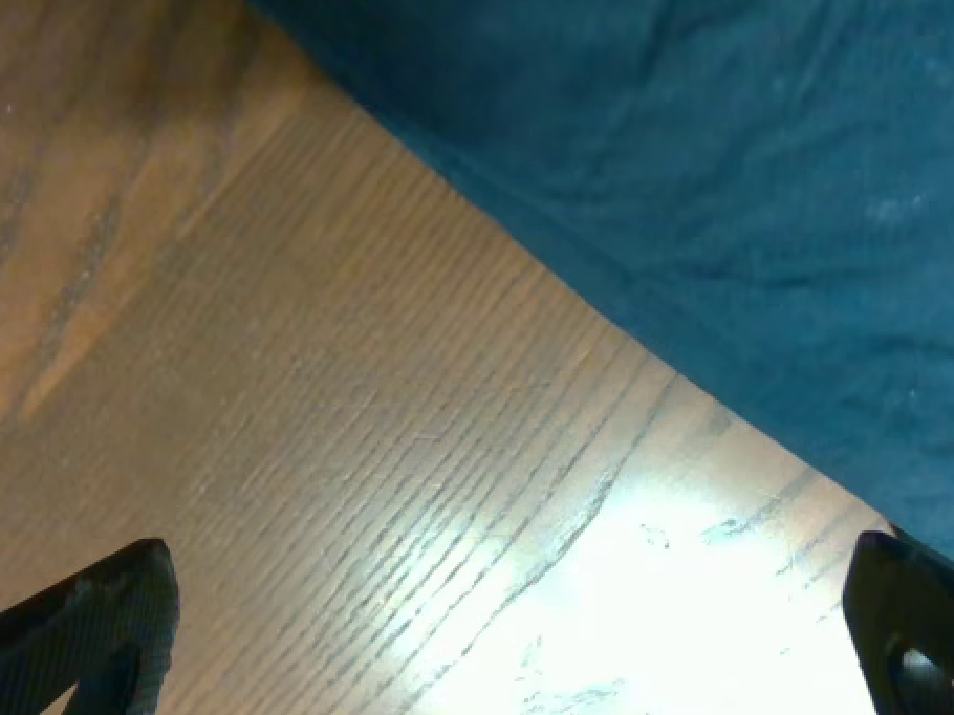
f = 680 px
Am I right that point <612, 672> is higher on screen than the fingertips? no
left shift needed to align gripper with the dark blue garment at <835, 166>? no
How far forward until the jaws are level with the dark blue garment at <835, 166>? about 14.3 centimeters
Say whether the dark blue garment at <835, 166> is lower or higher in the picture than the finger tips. higher
